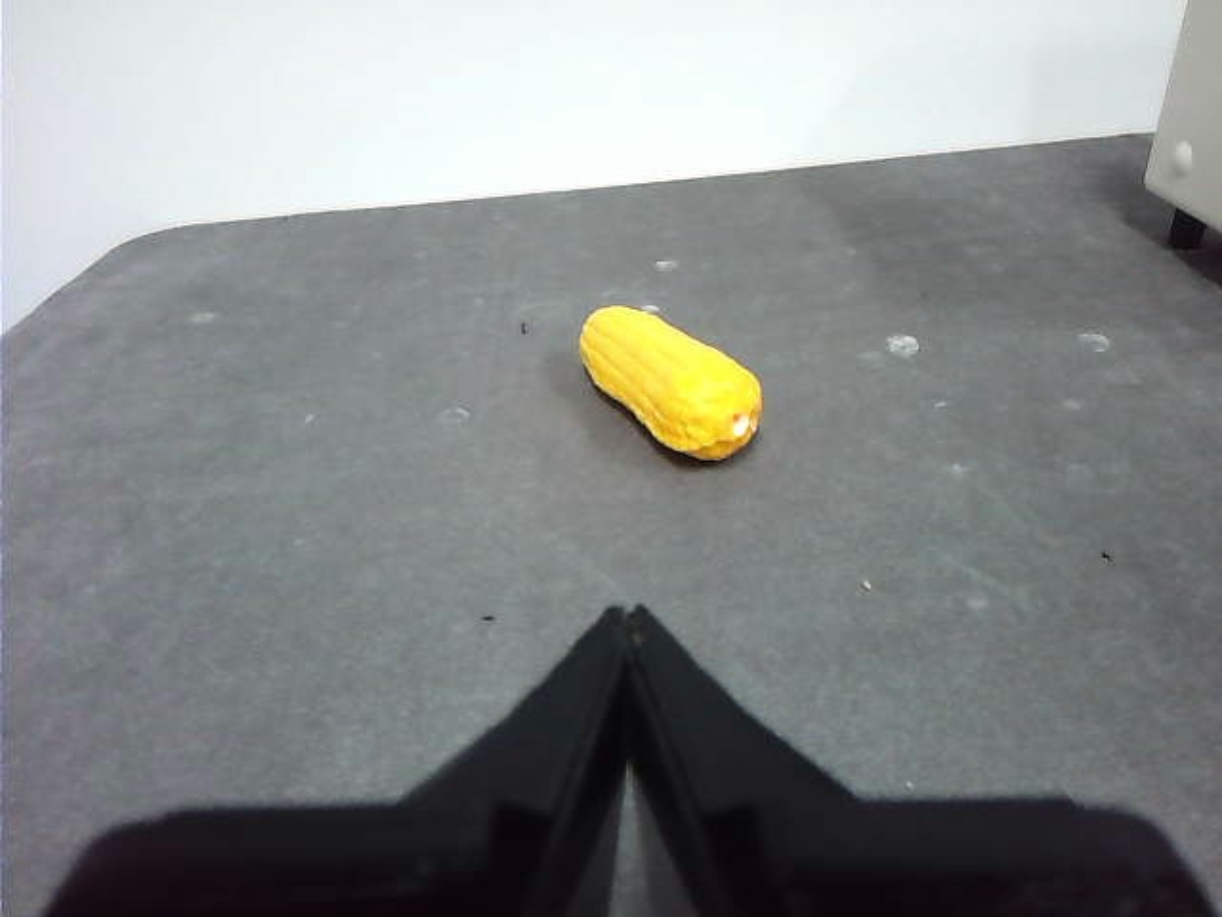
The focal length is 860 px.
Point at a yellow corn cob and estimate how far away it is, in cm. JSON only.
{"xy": [669, 379], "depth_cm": 36.4}
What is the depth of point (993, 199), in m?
0.620
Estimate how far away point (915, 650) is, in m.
0.275
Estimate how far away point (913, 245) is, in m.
0.562
